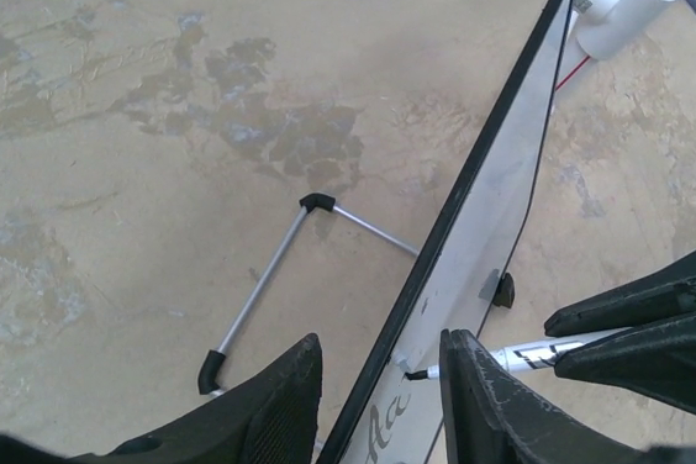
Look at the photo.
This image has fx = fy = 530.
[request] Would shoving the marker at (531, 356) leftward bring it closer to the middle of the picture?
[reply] yes
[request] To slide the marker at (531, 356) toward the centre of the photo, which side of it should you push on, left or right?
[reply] right
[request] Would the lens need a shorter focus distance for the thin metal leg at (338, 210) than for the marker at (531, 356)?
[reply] no
